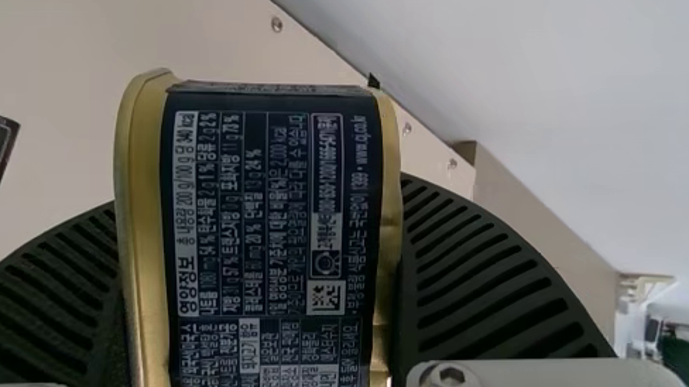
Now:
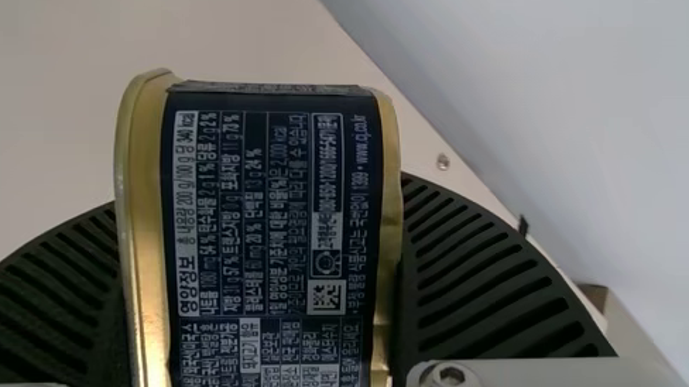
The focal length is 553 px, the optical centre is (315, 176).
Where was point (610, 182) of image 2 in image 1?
[440, 31]
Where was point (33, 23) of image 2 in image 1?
out of view
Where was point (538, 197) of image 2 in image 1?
[390, 58]
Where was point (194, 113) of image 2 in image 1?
on the gripper
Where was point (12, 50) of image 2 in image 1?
out of view
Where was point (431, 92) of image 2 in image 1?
out of view
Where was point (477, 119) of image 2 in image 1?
out of view
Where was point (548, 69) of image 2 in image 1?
out of view
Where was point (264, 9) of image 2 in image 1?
out of view
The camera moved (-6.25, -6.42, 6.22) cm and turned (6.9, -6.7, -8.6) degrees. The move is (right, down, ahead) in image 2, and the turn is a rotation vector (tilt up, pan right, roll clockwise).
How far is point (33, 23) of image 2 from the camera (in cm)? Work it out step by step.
In image 1: out of view, so can't triangulate
Depth by eye ≈ 25.5 cm
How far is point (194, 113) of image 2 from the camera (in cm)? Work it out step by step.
In image 1: it moves with the camera, so can't triangulate
Depth by eye ≈ 9.4 cm
